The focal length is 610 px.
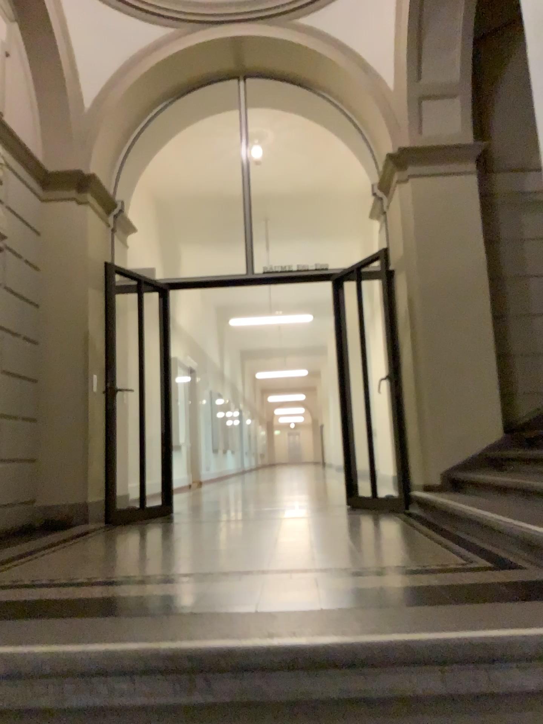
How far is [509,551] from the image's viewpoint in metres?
2.44

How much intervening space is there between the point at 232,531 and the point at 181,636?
84.5 inches

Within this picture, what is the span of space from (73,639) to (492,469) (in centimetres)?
342

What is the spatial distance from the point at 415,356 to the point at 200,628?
143 inches

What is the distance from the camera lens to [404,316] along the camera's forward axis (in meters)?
4.99

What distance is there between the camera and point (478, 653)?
1502 mm

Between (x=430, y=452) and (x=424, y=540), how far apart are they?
6.29 ft

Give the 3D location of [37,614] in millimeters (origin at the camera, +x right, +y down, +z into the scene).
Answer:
(-773, 832, 2000)

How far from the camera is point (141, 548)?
3225 mm

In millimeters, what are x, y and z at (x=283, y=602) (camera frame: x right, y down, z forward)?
(32, 769, 1936)

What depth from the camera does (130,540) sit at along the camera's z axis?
11.8 feet

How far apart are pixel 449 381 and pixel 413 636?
3.64m

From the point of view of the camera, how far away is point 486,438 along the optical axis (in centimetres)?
486

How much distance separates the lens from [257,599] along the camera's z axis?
1991mm

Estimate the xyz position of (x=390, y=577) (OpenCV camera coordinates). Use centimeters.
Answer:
(44, 80, 226)

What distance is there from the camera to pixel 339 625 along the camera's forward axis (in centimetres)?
164

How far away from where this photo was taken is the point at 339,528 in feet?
12.1
